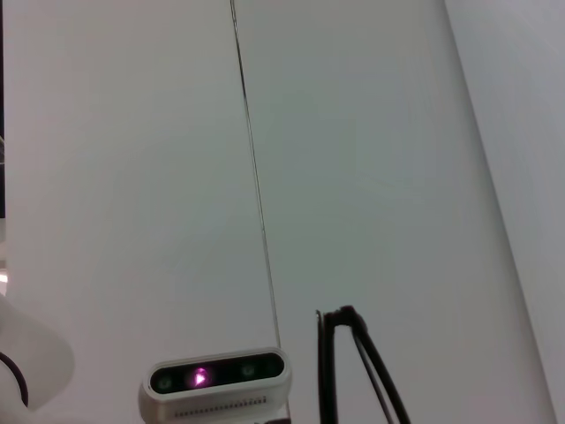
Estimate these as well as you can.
The camera depth at the spot at 5,255 is 71.2 cm.
When the spot at 193,56 and the spot at 60,308 are compared by camera distance, the farther is the spot at 193,56.
The camera is separated from the spot at 111,288 by 71.3 cm.
From the spot at 111,288 to the spot at 152,205 it is 12.4 cm.
Relative to the camera, the spot at 116,191 sits at a depth of 74.5 cm.
